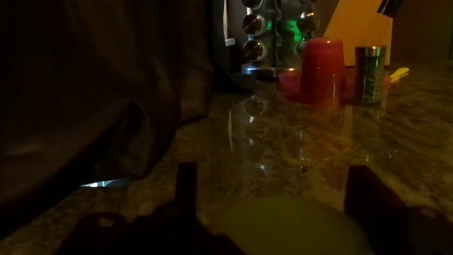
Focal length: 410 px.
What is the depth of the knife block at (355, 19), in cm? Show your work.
Physical size ≈ 14.2 cm
Endpoints: (331, 18), (392, 22)
Apparent size = √((392 − 331)² + (22 − 18)²) = 61 px
Depth = focal length × physical size ÷ apparent size = 410 × 14.2 ÷ 61 = 95.4 cm
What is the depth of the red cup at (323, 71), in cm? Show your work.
Physical size ≈ 6.9 cm
Endpoints: (302, 69), (345, 74)
Apparent size = √((345 − 302)² + (74 − 69)²) = 43 px
Depth = focal length × physical size ÷ apparent size = 410 × 6.9 ÷ 43 = 65.8 cm
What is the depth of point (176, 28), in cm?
79.5
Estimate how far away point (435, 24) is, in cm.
100.9
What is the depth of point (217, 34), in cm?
87.2
